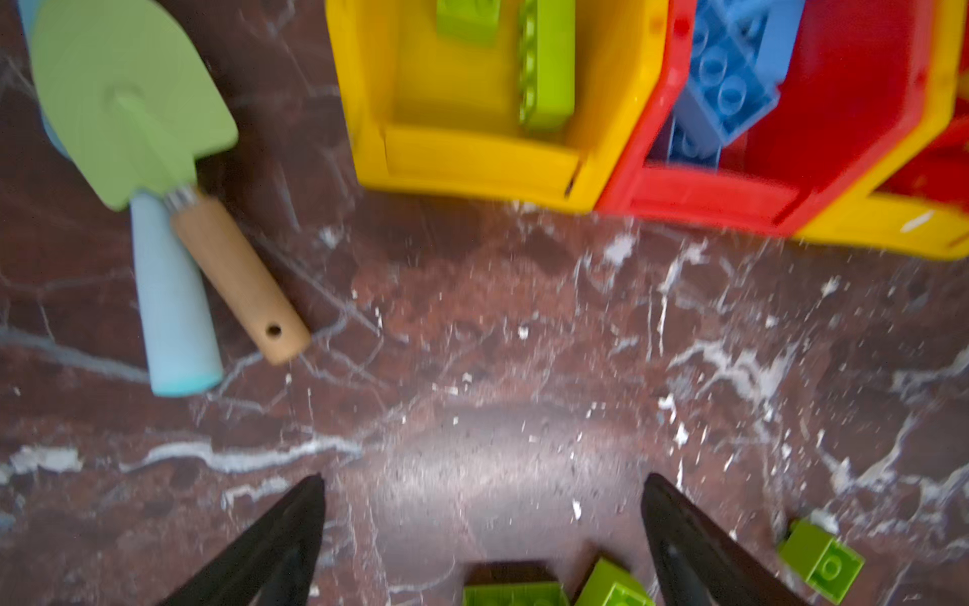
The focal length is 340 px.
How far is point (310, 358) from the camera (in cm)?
19.4
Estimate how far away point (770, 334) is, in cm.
23.2
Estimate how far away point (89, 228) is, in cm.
17.6
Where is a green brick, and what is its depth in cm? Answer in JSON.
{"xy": [829, 564], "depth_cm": 22.5}
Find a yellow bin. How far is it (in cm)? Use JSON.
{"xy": [429, 91], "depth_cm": 19.1}
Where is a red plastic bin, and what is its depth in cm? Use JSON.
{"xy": [853, 91], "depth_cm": 16.1}
